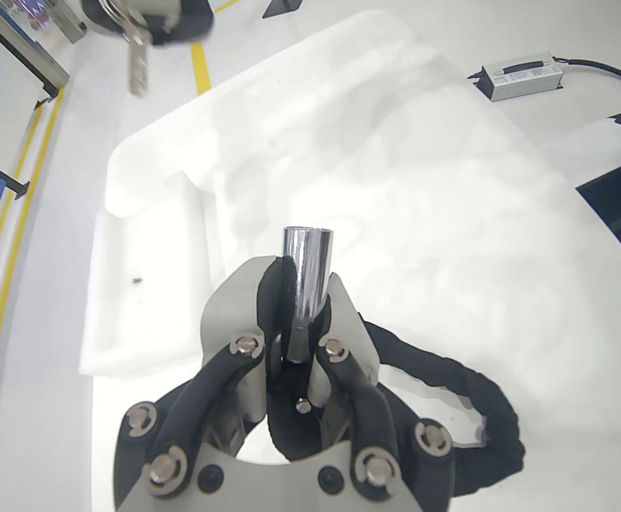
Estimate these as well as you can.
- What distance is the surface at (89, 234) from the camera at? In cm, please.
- 147.4 cm
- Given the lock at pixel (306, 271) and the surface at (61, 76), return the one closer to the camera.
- The lock at pixel (306, 271)
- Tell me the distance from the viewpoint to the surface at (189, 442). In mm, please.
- 58 mm
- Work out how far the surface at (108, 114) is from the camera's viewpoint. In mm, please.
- 2091 mm
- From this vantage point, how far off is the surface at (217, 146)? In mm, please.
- 474 mm
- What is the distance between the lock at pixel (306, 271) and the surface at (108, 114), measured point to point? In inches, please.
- 110.1 in
